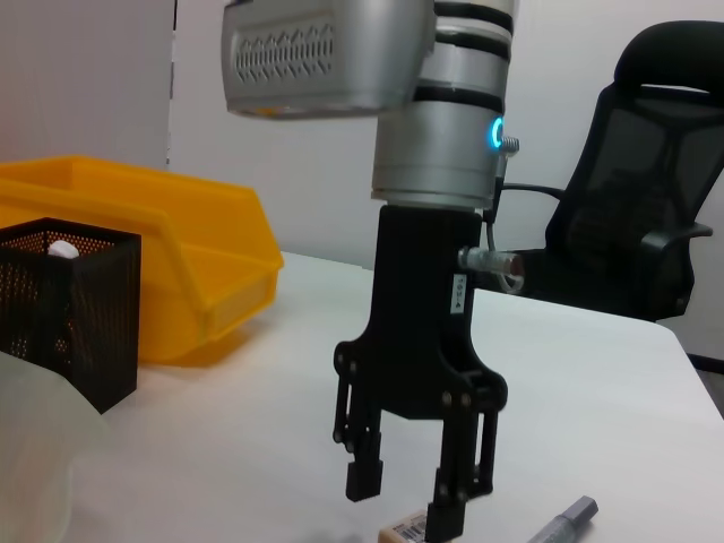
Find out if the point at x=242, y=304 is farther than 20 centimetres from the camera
Yes.

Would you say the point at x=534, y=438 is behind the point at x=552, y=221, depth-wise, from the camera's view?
No.

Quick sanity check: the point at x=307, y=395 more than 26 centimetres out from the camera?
Yes.

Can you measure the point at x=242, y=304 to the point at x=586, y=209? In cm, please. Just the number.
186

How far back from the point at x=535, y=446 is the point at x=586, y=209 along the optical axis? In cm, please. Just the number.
173

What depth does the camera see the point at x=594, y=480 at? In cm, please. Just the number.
44

